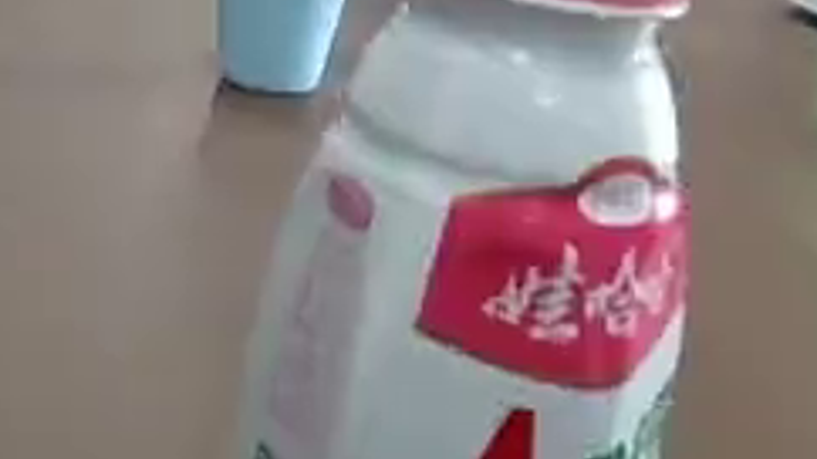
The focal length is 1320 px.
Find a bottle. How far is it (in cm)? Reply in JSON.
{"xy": [454, 389], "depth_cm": 17.3}
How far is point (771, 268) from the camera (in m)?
0.60
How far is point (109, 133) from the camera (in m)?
0.61
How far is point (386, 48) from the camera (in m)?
0.18
